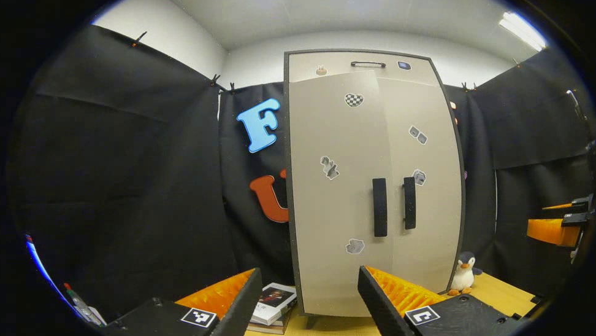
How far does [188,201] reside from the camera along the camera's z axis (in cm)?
78.3

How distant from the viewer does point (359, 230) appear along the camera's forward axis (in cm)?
40.5

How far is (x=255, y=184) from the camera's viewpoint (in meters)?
1.065

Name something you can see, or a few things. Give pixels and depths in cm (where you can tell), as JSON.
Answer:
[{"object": "toy penguin", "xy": [462, 272], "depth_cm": 45.3}, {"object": "tall beige cabinet", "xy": [371, 187]}]

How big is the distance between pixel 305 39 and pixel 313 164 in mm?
1717

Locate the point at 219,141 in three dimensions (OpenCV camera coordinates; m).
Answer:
(-0.452, -0.177, 1.068)

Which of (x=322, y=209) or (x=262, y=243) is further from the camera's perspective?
(x=262, y=243)

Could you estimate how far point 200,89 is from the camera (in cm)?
89.4

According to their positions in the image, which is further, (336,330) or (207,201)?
(207,201)

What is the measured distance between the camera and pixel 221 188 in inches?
39.17

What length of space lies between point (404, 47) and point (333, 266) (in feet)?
6.884

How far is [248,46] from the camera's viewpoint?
61.20 inches

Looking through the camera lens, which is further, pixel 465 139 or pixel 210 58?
pixel 210 58

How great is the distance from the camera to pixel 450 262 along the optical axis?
0.389m

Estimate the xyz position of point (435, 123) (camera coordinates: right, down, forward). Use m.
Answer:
(0.347, -0.140, 0.411)

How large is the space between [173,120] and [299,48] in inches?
52.44

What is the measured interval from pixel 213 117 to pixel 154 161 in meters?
0.463

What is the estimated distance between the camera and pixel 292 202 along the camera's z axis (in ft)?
1.561
